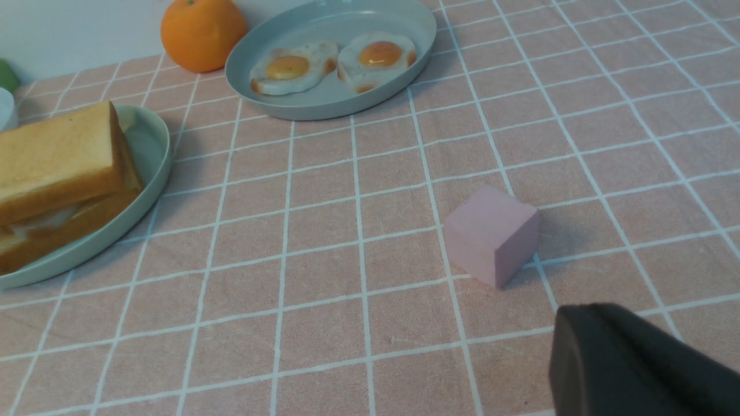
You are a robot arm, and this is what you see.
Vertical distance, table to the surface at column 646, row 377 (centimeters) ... 15.5
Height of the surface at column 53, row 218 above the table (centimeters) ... 2.7
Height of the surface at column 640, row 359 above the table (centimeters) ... 15.3
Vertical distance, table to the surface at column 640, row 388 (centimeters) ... 15.6
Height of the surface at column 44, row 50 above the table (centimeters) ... 3.1
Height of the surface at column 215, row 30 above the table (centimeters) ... 4.0
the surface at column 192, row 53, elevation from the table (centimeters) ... 2.7
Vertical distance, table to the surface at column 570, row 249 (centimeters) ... 0.0
